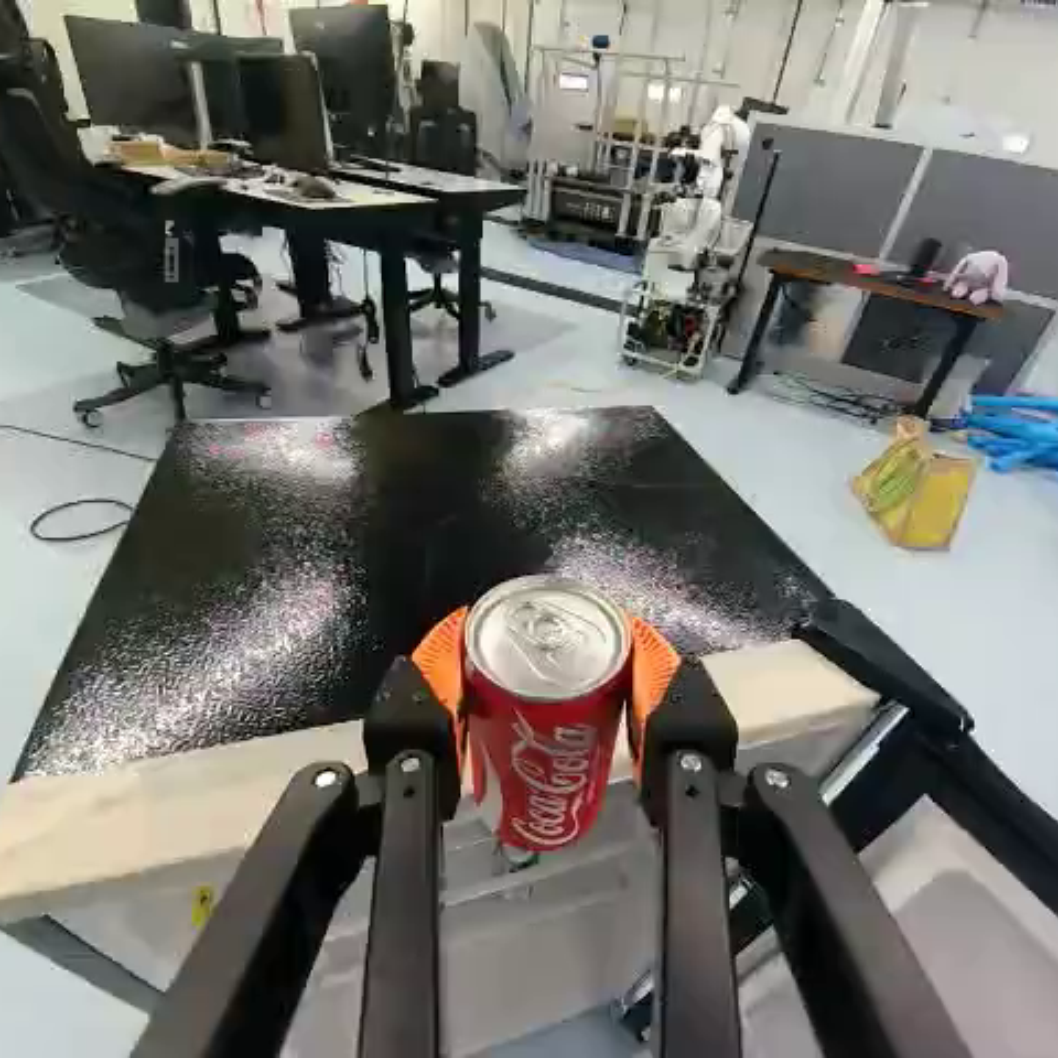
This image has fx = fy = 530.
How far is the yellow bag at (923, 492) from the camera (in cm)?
188.4
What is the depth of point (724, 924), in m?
0.092
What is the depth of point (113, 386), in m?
2.110
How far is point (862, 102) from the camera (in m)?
2.909
